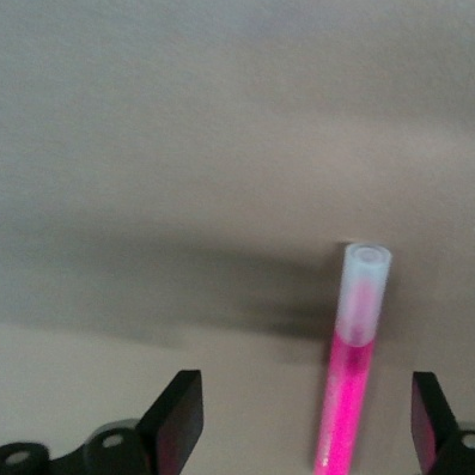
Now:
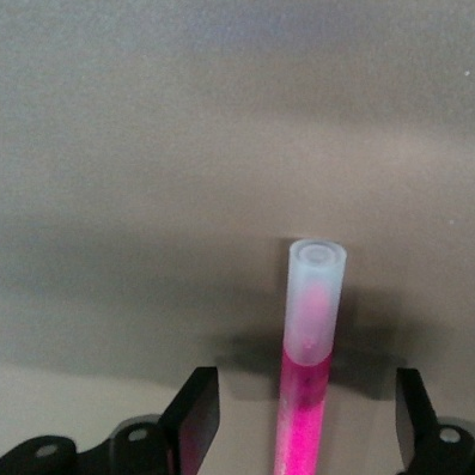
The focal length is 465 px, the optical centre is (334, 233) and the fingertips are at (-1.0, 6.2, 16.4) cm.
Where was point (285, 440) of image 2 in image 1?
[332, 412]
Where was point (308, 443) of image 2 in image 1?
[351, 414]
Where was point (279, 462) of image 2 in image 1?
[324, 432]
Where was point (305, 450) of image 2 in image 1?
[348, 420]
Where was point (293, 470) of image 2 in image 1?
[337, 441]
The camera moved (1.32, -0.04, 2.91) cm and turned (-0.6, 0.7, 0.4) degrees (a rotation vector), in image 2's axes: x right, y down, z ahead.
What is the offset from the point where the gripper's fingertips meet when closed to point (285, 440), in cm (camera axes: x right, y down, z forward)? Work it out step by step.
In image 1: (332, 412)
Lens distortion: small
With the camera's turn undone = (332, 412) rotated by (0.6, -0.7, -0.4) degrees = (328, 406)
Disparity in x = 328 - 285 = 43 px
Pixels from centre = 328 - 334 = -6 px
Depth = (focal length × move right - pixels from centre × move ahead) / disparity = (465 × 1.32 - (-6) × 2.91) / 43 = (613.8 - (-17.46)) / 43 = 631.26 / 43 = 14.7 cm
Right of the camera = (x - centre x) × depth / focal length = (285 - 334) × 14.7 / 465 = -1.5 cm
Down from the camera = (y - centre y) × depth / focal length = (440 - 233) × 14.7 / 465 = 6.5 cm
Offset = (right, down, depth) - fingertips = (-1.5, 6.5, 14.7) - (-1.0, 6.2, 16.4) = (-0.5, 0.3, -1.7) cm
Would closing now pinch that exact spot? yes
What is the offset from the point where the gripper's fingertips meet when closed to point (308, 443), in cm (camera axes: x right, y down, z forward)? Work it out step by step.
In image 1: (351, 414)
Lens distortion: small
With the camera's turn undone = (351, 414) rotated by (0.6, -0.7, -0.4) degrees = (346, 408)
Disparity in x = 346 - 308 = 38 px
Pixels from centre = 346 - 334 = 12 px
Depth = (focal length × move right - pixels from centre × move ahead) / disparity = (465 × 1.32 - 12 × 2.91) / 38 = (613.8 - 34.92) / 38 = 578.88 / 38 = 15.2 cm
Right of the camera = (x - centre x) × depth / focal length = (308 - 334) × 15.2 / 465 = -0.8 cm
Down from the camera = (y - centre y) × depth / focal length = (443 - 233) × 15.2 / 465 = 6.9 cm
Offset = (right, down, depth) - fingertips = (-0.8, 6.9, 15.2) - (-1.0, 6.2, 16.4) = (0.2, 0.7, -1.2) cm
Would closing now pinch that exact spot? yes
